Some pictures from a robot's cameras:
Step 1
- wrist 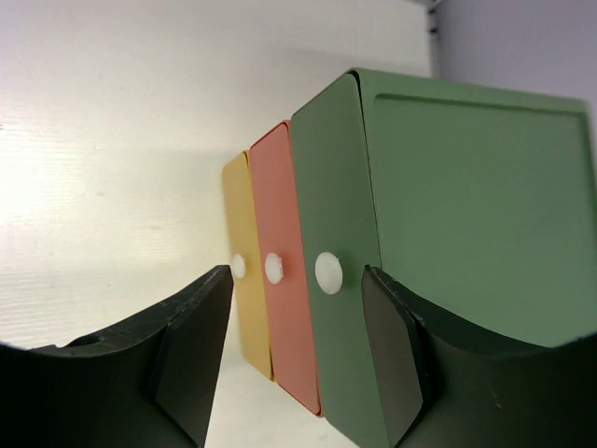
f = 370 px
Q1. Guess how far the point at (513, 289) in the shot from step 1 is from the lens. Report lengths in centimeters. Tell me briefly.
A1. I'd say 20.6 cm.

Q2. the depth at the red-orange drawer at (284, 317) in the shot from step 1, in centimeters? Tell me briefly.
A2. Estimated at 25.6 cm.

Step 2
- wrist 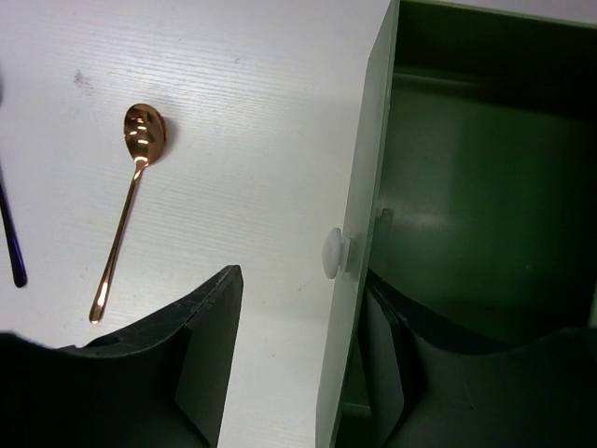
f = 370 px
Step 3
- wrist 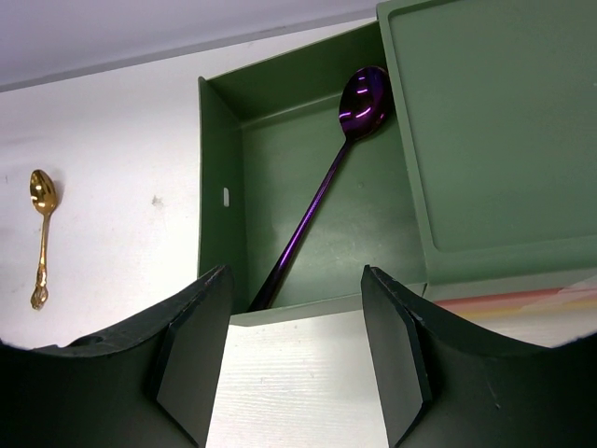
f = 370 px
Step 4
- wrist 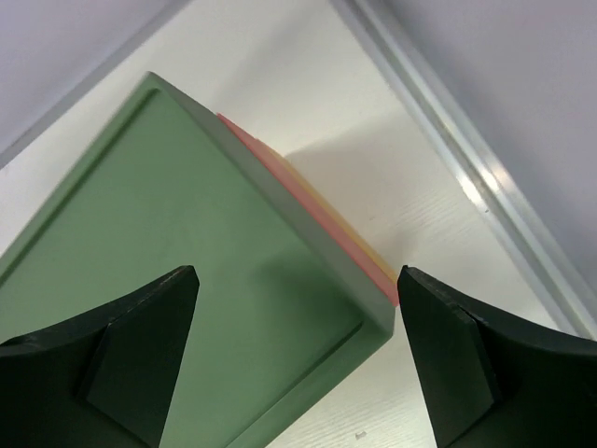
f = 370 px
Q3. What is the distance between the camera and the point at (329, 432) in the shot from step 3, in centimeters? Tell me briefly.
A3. The depth is 34.9 cm.

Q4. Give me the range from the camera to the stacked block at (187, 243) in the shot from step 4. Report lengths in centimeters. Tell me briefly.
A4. I'd say 18.7 cm.

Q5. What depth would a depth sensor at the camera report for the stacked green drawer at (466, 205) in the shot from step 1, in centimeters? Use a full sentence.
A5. The camera is 19.4 cm from the stacked green drawer at (466, 205) in the shot from step 1.

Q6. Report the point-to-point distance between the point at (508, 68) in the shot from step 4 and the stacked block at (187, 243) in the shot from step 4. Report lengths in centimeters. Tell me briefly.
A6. About 33.1 cm, straight-line.

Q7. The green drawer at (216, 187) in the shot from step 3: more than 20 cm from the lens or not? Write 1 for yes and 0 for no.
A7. 1

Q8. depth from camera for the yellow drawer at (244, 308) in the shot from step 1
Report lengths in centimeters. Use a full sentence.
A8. The yellow drawer at (244, 308) in the shot from step 1 sits about 33.3 cm away.

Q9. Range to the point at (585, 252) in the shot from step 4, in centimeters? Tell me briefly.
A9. Estimated at 32.0 cm.

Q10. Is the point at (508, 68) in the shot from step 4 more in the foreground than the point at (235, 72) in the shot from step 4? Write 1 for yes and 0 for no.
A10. 1

